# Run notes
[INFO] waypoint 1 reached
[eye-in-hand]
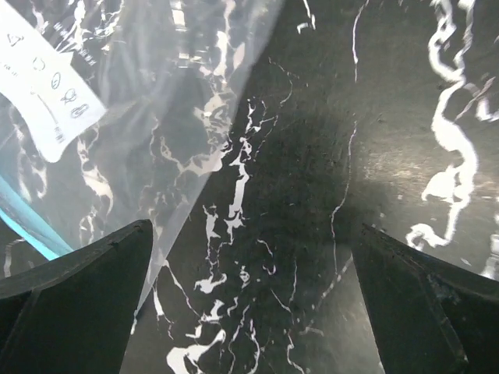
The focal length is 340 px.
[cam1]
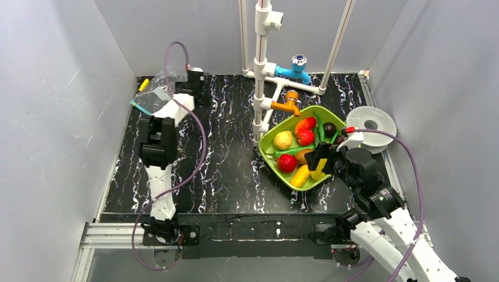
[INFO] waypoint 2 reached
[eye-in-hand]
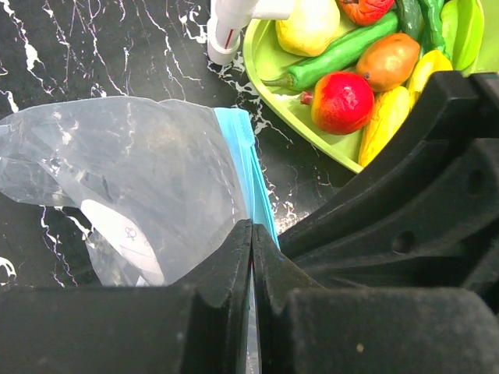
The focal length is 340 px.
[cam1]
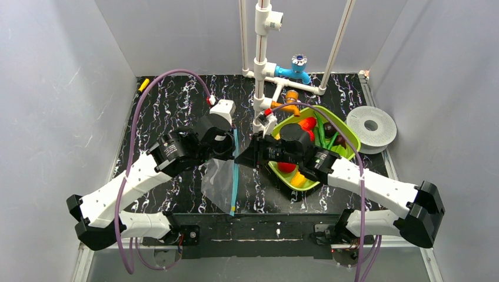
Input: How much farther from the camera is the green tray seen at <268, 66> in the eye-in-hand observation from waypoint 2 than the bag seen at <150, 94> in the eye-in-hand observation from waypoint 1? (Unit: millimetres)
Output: 199 millimeters.
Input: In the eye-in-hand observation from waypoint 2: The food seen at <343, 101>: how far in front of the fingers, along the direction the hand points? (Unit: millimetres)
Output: About 233 millimeters.
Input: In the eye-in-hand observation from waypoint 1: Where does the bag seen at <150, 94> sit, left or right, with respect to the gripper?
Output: Left.
